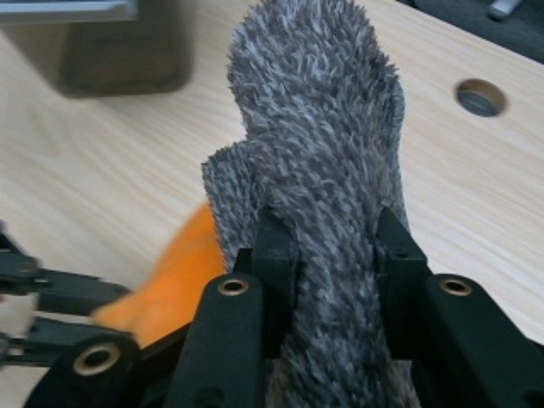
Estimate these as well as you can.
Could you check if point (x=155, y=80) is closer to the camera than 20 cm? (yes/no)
No
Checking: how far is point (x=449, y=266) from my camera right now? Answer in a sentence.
Its depth is about 25.6 cm.
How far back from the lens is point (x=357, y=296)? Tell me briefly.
About 7.5 cm.
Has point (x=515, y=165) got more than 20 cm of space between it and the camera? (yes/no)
Yes
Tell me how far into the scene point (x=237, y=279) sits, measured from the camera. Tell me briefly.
7.2 cm or so.
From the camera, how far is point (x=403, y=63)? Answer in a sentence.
It's about 35.7 cm away.
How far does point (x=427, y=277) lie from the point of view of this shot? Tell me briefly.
About 7.1 cm from the camera.
